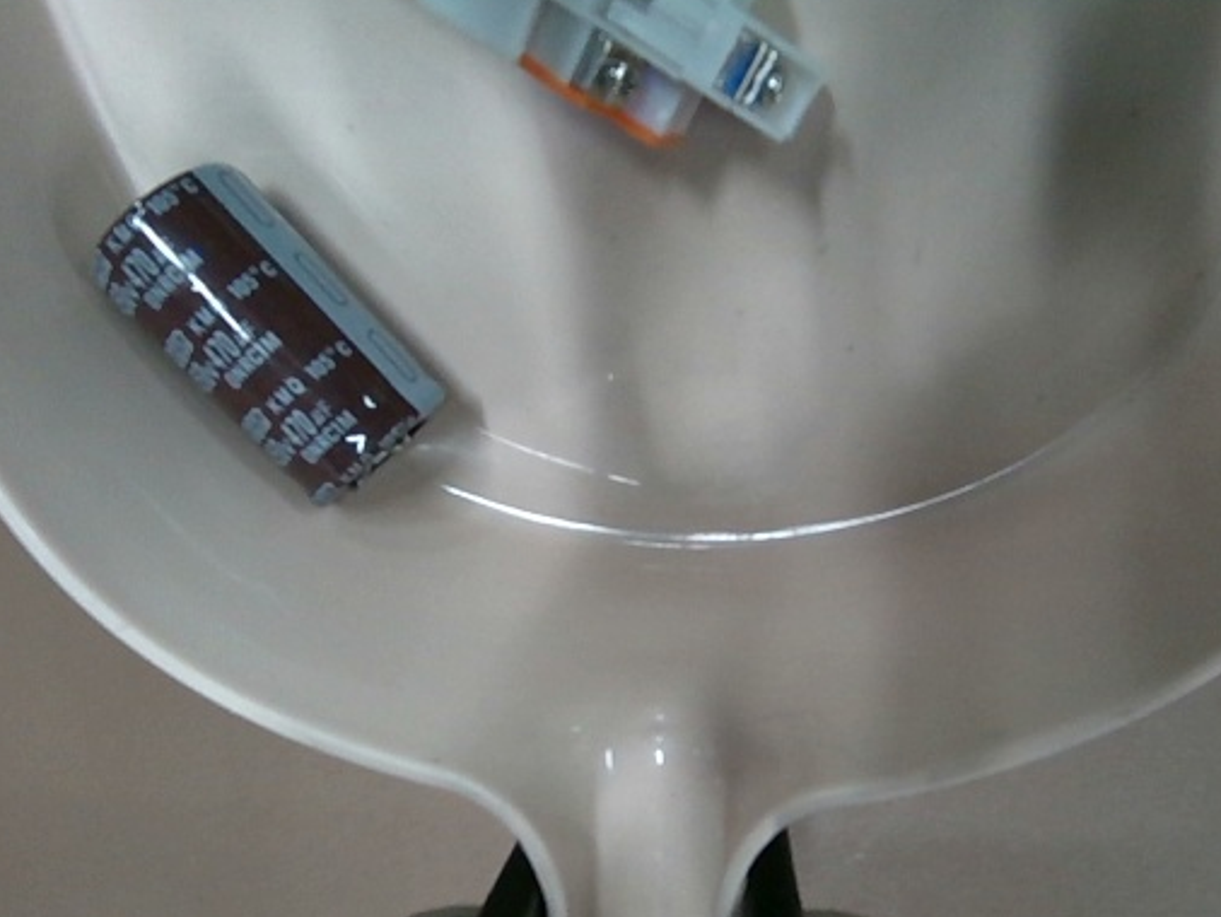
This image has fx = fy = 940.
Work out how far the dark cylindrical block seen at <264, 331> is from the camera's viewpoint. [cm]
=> The depth is 14.9 centimetres.
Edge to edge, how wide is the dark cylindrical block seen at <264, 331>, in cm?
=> I'd put it at 2.8 centimetres.
